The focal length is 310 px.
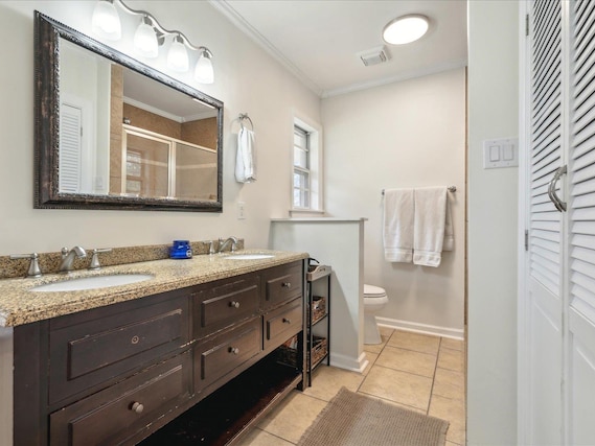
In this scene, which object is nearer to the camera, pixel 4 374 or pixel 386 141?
pixel 4 374

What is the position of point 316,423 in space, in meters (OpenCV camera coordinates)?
(0.10, 1.05, 1.63)

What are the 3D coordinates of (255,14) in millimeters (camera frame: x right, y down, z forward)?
(-298, -1474, 2172)

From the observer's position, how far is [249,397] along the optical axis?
1.65 m

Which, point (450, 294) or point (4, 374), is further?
point (450, 294)

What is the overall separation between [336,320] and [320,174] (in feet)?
5.58

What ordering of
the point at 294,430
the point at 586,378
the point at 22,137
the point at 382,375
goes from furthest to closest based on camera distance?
the point at 382,375 > the point at 294,430 > the point at 22,137 > the point at 586,378

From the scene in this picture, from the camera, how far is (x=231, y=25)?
7.17 feet

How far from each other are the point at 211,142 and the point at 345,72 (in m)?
1.75

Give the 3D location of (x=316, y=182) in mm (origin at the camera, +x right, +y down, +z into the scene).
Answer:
(203, -454, 3459)

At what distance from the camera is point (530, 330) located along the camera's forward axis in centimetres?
108

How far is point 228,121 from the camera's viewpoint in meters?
2.13

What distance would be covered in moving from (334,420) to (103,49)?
215 cm

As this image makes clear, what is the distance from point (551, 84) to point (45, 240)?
69.2 inches

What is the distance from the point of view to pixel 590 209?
0.61m

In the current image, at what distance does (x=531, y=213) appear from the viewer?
1.07 m

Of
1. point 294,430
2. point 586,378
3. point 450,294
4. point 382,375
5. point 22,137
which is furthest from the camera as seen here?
point 450,294

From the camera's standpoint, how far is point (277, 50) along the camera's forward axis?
2633 mm

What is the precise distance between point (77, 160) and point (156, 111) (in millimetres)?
523

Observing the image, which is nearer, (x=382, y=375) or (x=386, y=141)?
(x=382, y=375)

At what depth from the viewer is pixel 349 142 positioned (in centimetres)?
336

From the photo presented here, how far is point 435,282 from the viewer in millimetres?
2960

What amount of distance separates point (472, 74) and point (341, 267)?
140cm
